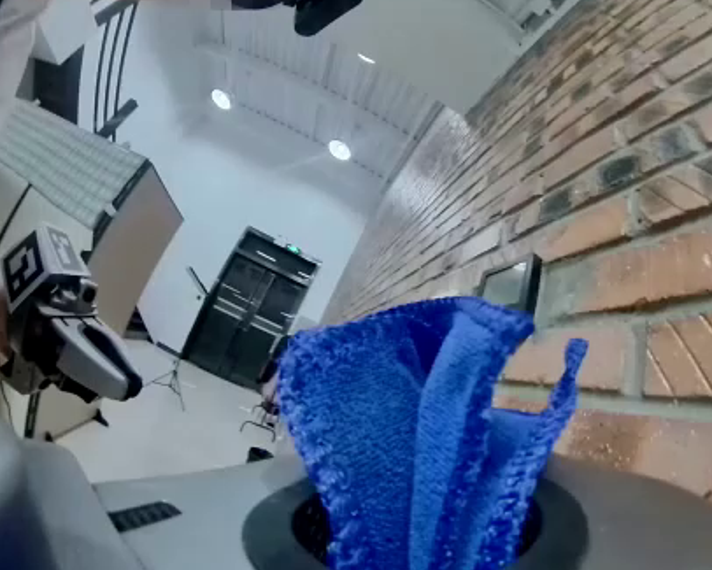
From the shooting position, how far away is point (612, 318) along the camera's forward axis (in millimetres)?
132

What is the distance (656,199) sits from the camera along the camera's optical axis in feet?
0.418

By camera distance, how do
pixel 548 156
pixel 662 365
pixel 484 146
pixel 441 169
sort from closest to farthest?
pixel 662 365, pixel 548 156, pixel 484 146, pixel 441 169

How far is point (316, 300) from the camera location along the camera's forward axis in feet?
16.307

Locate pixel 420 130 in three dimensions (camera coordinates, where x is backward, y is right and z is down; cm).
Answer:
(-384.7, 88.9, -246.9)

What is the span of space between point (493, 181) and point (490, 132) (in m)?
0.373

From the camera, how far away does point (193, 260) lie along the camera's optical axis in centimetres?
470.3

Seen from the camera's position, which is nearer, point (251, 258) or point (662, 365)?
point (662, 365)

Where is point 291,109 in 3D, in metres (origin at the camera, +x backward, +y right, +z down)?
(-4.748, -1.354, -3.279)

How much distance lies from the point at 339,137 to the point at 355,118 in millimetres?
560

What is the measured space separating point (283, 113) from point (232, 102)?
4.488ft

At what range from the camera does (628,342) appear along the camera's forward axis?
11.2cm

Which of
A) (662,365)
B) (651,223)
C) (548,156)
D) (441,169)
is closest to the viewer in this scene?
(662,365)

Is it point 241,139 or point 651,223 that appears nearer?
point 651,223

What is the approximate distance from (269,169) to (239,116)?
1416mm

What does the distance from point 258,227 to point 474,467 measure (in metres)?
5.377

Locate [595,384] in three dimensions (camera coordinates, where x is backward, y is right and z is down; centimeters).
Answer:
(-12.3, 15.8, 6.8)

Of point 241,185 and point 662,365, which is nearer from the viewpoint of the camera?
point 662,365

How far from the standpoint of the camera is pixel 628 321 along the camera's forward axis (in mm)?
119

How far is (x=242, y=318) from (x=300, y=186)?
265.9 centimetres

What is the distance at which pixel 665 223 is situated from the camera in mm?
114

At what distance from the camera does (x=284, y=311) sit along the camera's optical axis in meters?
4.863

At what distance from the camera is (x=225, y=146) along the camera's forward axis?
504.4 centimetres
